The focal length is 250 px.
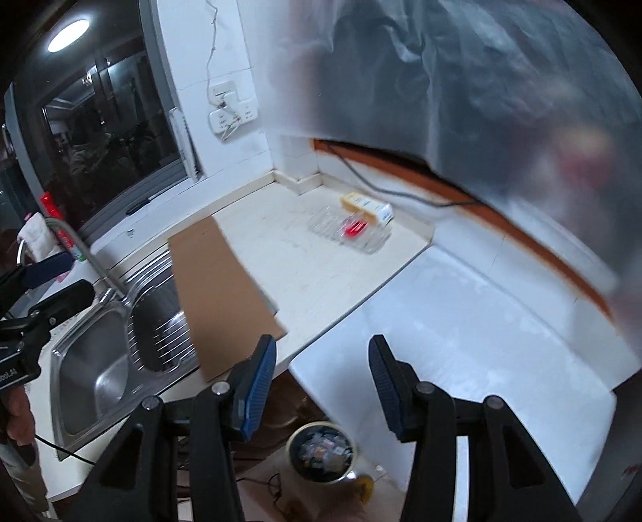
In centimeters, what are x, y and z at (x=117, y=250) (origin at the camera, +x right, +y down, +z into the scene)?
(-61.9, -7.5, 54.6)

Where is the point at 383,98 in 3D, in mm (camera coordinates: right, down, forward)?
(104, -296, 324)

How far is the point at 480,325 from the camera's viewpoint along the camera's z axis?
36.0 centimetres

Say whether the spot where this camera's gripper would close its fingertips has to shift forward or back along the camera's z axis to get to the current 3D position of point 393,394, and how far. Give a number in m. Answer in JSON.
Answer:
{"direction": "back", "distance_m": 0.053}

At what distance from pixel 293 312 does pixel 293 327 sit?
3.1cm

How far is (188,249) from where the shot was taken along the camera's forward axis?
590 millimetres

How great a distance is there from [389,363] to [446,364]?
1.013 feet

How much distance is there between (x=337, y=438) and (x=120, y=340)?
807 millimetres

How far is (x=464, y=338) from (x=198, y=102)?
0.827 m

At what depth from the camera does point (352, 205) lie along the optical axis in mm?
574

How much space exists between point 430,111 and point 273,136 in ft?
1.662

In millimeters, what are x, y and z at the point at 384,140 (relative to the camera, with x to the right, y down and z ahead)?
(114, -244, 386)

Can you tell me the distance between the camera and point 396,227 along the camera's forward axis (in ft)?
1.810

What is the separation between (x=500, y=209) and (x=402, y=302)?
23.3cm

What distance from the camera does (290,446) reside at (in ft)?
2.234

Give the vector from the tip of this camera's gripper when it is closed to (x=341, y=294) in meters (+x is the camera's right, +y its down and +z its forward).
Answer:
(0.034, -0.001, 0.314)

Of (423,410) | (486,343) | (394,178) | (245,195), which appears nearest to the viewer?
(423,410)

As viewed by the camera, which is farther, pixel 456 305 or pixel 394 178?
pixel 394 178

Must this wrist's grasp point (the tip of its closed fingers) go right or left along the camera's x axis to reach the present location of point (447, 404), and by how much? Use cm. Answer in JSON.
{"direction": "right", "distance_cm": 4.0}

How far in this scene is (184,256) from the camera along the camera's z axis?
573 millimetres

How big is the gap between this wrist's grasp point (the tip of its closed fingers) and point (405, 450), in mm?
262

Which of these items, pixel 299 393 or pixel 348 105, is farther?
pixel 299 393

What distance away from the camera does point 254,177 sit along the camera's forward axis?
0.744 metres

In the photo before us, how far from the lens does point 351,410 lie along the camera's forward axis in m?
0.307

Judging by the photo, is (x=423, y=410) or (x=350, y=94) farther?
(x=350, y=94)

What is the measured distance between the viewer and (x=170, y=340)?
54.5cm

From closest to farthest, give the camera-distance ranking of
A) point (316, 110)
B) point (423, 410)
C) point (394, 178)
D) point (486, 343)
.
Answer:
point (423, 410) → point (486, 343) → point (316, 110) → point (394, 178)
